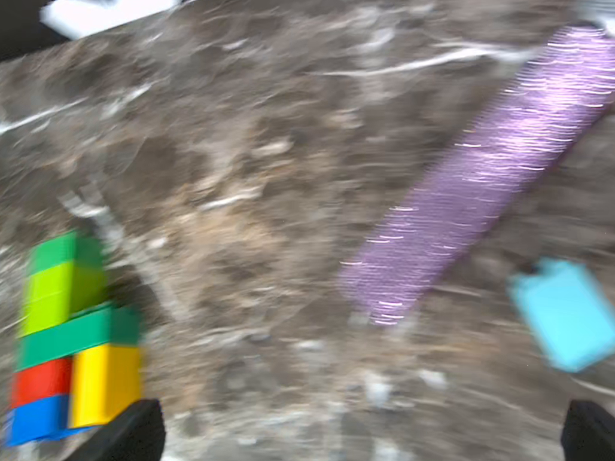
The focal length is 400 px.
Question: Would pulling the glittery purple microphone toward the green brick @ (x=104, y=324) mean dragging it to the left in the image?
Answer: Yes

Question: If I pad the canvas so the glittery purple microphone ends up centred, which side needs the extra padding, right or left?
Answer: Right

